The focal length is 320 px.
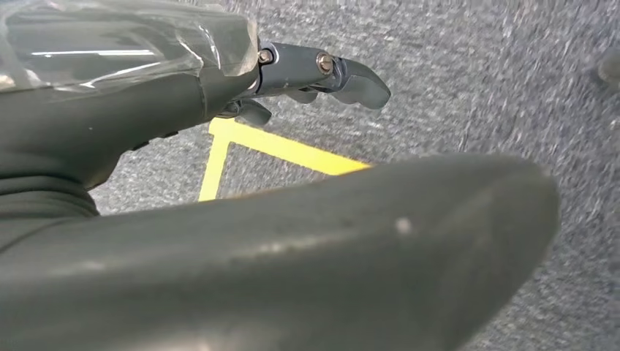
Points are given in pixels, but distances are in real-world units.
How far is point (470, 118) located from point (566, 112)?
118mm

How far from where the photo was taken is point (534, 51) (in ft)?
1.42

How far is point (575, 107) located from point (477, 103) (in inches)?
4.73

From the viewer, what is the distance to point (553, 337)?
0.43 meters

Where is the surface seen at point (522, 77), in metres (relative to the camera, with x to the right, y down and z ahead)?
(0.296, -0.140, 0.437)

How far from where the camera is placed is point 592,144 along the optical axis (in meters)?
0.41

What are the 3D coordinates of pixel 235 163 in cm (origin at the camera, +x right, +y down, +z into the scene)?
(-13.5, -2.6, 57.6)

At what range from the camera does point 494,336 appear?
45.0cm

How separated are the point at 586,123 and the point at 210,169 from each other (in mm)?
584

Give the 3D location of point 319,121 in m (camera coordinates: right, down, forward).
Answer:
(0.016, -0.095, 0.528)

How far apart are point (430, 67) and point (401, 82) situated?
46 millimetres

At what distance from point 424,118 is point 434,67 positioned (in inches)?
3.05

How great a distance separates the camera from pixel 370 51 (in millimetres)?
501

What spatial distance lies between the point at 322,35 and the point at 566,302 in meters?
0.53

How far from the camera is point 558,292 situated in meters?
0.42

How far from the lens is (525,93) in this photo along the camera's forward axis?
1.432ft

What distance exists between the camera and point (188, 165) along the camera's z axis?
0.61 metres

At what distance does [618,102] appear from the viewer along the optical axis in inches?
15.89
